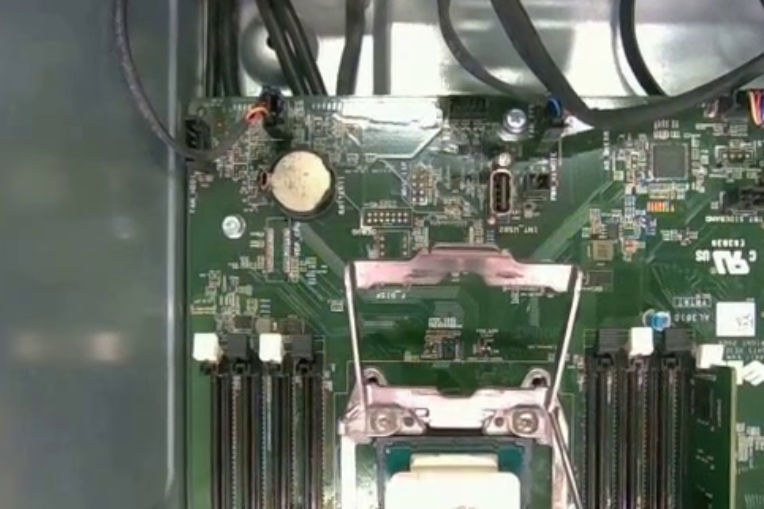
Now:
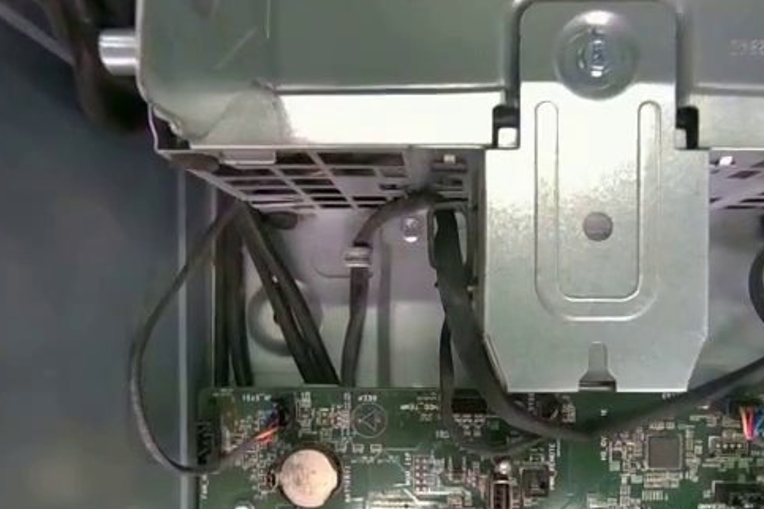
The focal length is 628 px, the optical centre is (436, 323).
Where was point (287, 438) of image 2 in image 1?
[279, 146]
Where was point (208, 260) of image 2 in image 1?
out of view
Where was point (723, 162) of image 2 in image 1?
out of view
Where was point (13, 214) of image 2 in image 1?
out of view
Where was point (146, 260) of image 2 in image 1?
out of view
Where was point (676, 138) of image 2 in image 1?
out of view
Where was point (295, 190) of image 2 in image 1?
out of view
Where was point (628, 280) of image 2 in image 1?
out of view
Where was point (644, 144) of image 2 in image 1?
out of view
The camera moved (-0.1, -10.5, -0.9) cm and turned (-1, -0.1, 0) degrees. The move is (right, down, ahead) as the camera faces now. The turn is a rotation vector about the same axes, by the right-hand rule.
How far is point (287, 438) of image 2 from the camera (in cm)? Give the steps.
Same point in image 1: (279, 146)
Lens distortion: small
Without the rotation = (279, 146) rotated by (1, 0.1, 0) degrees = (279, 134)
Shift in y = 134 - 438 = -304 px
Pixels from centre = 134 - 323 = -189 px
Depth = (focal length · move down - pixels from centre · move ahead) / shift = (628 · (-10.5) - (-189) · (-0.9)) / (-304) = (-6594 - 170.1) / (-304) = -6764.1 / (-304) = 22.3 cm
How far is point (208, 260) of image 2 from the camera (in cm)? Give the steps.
Same point in image 1: out of view, so can't triangulate
Depth by eye ≈ 23.1 cm
